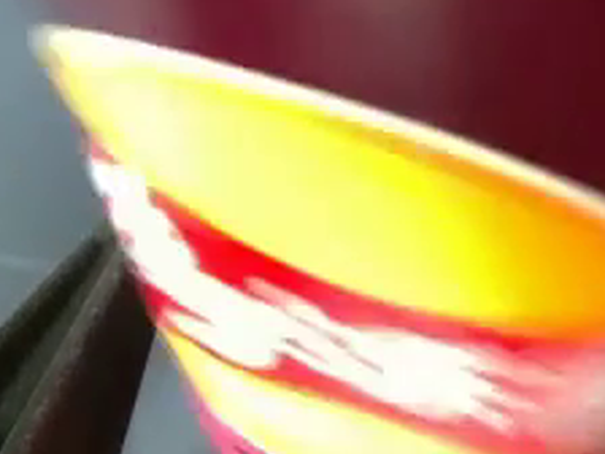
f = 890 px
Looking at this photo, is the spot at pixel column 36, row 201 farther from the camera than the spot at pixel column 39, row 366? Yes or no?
Yes.
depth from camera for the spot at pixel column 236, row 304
Roughly 6.8 cm.
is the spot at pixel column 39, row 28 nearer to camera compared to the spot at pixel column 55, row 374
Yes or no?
No.
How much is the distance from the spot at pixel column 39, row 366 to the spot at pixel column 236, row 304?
Roughly 3.2 cm.
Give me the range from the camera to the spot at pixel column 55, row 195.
Roughly 28.8 cm.
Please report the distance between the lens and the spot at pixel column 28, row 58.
Roughly 32.3 cm.
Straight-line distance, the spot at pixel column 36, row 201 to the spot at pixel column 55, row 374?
Roughly 20.6 cm.
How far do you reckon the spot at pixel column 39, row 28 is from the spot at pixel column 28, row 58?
Roughly 1.4 cm.
